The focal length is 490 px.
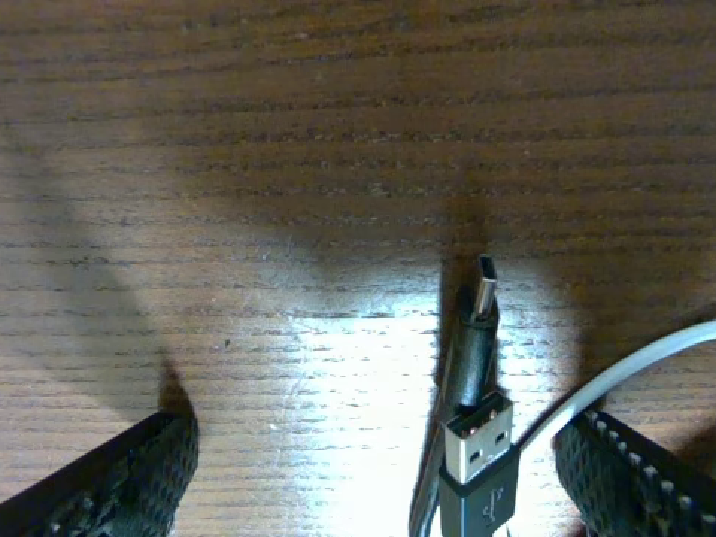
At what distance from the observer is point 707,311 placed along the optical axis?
0.079 metres

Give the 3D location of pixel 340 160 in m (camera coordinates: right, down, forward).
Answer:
(-0.002, -0.015, 0.068)

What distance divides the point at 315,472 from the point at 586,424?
0.056 m

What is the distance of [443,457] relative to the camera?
0.089 m

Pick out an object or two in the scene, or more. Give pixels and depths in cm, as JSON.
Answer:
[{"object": "black plug", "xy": [476, 448], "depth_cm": 8.4}]

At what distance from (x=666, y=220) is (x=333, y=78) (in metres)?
0.053

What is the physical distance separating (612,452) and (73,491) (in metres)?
0.081

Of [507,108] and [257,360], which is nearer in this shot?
[507,108]

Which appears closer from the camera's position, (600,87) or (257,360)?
(600,87)

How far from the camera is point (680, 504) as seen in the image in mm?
62

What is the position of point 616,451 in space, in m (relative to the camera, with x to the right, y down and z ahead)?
(0.043, 0.030, 0.078)

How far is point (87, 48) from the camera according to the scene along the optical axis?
0.204 ft

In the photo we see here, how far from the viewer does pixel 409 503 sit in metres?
0.107

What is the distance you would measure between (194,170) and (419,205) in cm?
3.3

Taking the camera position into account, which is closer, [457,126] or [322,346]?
[457,126]

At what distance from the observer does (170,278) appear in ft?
0.260

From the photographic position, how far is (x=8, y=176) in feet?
0.235

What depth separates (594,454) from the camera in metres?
0.085
